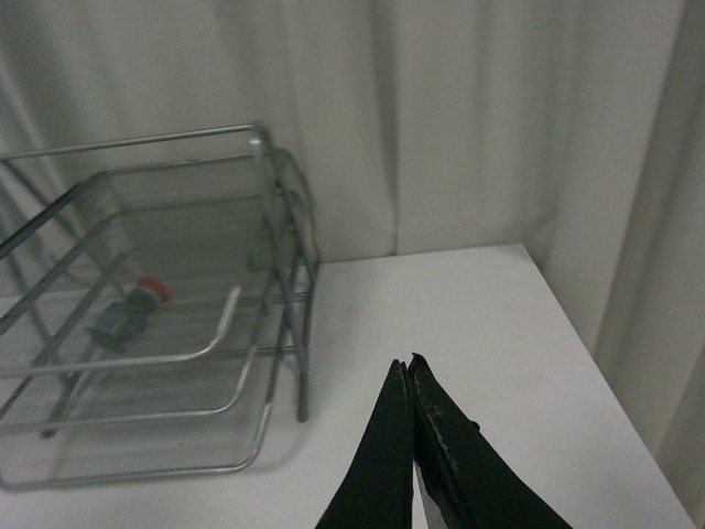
Q1. Estimate the distance between the camera and the spot at pixel x=3, y=213.
A1. 57.2 centimetres.

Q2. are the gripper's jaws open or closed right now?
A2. the gripper looks closed, with its two dark fingers meeting at the tips.

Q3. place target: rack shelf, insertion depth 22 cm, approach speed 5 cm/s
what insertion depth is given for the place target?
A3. the insertion depth given is 22 cm.

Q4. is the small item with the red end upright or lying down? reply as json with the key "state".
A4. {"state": "lying down"}

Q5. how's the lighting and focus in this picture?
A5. it's fairly dim with muted colours, and the picture looks a bit soft and blurry.

Q6. Estimate the camera's range to the spot at pixel x=360, y=360.
A6. 50.3 centimetres.

Q7. Looking at this photo, is the spot seen at x=132, y=310 farther from the camera than the spot at pixel x=321, y=153? True or false?
A7. False.

